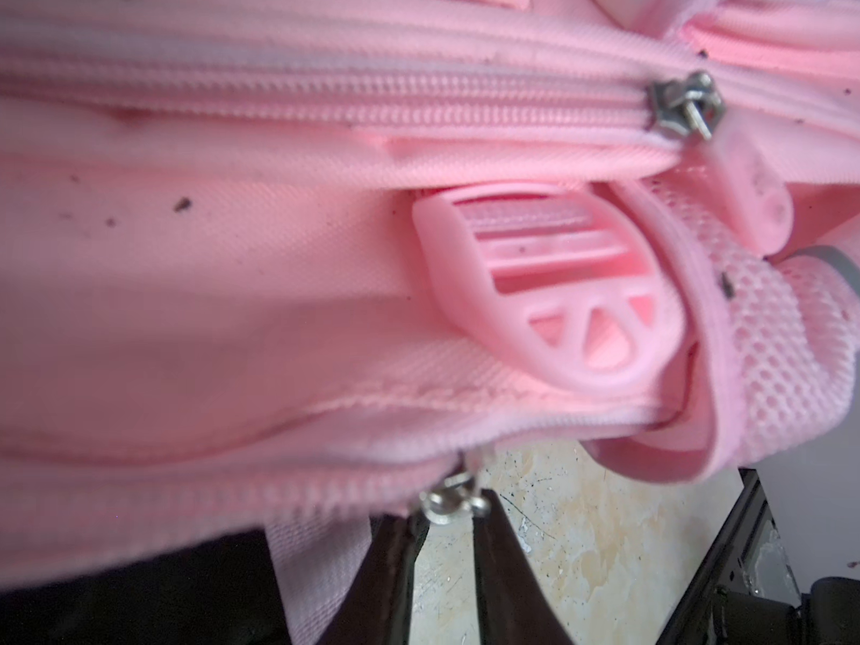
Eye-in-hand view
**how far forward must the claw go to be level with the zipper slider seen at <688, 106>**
about 16 millimetres

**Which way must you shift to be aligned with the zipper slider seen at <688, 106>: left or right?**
right

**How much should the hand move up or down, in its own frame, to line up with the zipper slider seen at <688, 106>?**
90 millimetres up

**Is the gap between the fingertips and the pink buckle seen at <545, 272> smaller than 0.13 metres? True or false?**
true

